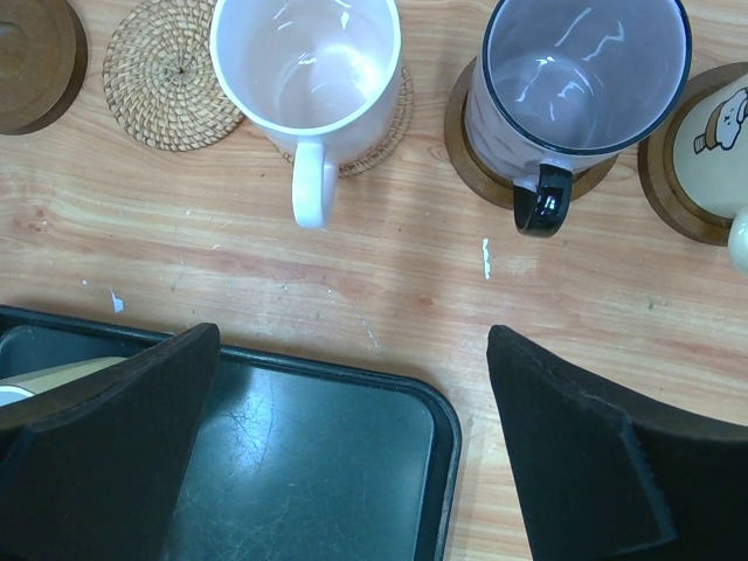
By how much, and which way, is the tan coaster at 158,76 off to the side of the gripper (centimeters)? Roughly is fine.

That's 14cm left.

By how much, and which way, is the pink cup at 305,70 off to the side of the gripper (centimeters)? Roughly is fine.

That's 4cm left.

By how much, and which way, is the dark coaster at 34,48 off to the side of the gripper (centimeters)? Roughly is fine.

That's 22cm left.

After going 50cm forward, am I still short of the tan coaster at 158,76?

no

